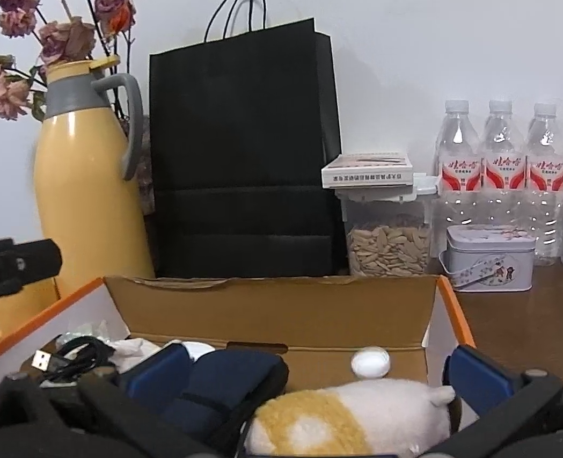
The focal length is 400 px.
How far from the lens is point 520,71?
0.463 m

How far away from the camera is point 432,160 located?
539 millimetres

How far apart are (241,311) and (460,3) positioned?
50.6 cm

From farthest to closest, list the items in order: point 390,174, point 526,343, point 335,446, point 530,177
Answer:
point 530,177, point 390,174, point 526,343, point 335,446

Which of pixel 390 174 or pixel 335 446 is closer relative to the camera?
pixel 335 446

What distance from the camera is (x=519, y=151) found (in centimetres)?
46.3

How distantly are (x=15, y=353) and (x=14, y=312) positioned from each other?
0.162 metres

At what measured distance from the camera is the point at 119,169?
1.469 ft

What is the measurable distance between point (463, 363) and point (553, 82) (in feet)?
1.764

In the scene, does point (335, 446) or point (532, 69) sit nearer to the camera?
point (335, 446)

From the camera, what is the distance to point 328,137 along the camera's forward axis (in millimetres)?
484

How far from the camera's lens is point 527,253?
0.400m

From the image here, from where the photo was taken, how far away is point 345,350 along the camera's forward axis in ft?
1.107

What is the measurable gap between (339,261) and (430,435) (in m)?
0.329

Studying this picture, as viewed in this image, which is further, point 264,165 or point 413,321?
point 264,165

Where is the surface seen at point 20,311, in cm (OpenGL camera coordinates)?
(-30.9, -9.0, -38.7)

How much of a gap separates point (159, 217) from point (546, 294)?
1.730 feet

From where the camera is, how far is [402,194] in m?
0.419

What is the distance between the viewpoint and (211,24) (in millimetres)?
581

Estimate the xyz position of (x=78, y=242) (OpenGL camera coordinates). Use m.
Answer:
(-0.242, -0.013, -0.430)

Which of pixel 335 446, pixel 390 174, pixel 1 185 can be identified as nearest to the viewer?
pixel 335 446

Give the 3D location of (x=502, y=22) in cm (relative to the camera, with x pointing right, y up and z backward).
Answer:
(30.7, 30.5, -45.2)

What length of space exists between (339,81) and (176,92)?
0.766ft
